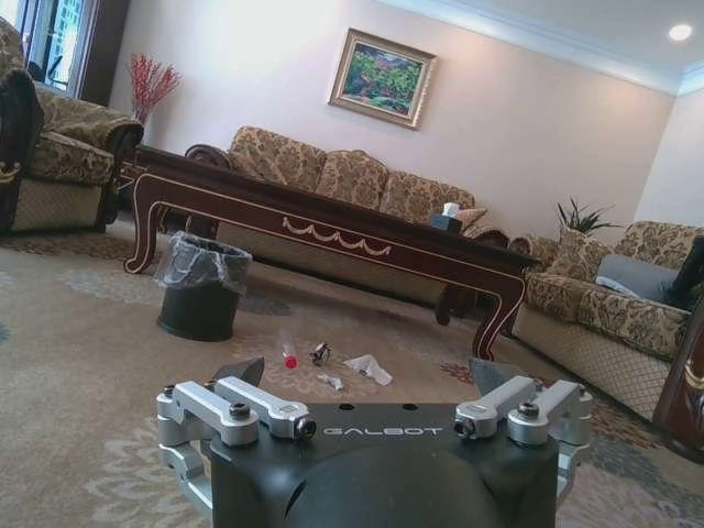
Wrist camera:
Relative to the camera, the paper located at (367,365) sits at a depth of 53in.
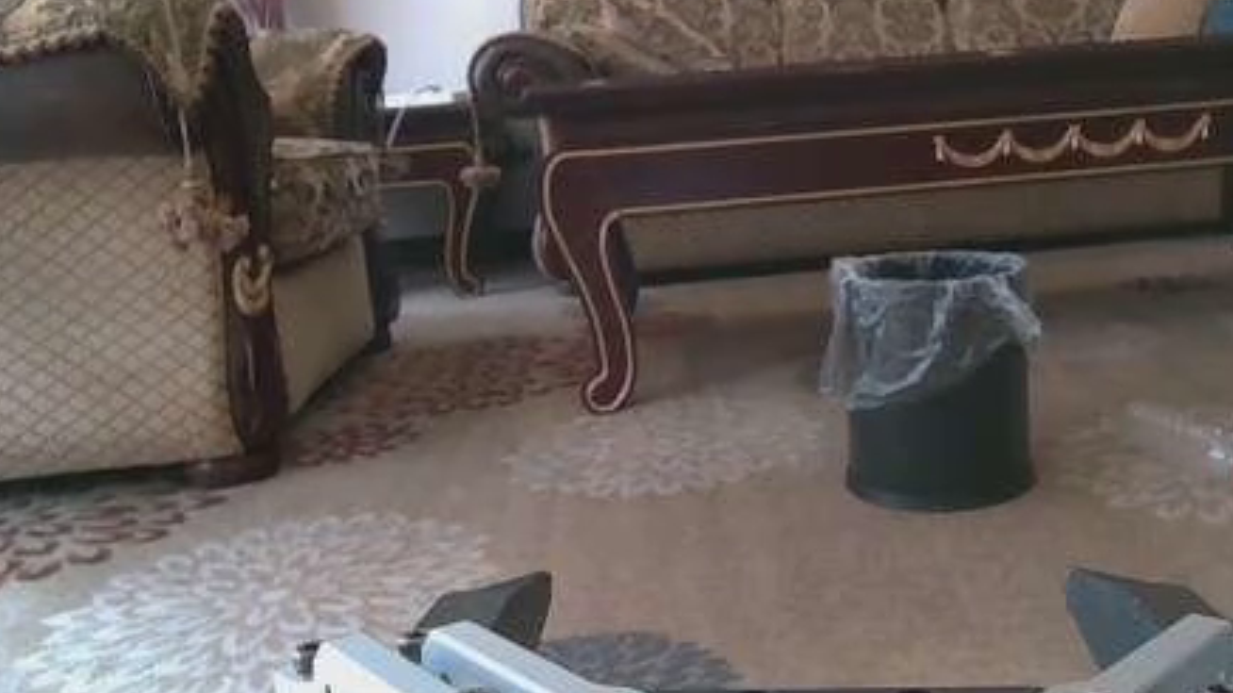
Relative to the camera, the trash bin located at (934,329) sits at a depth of 47in.
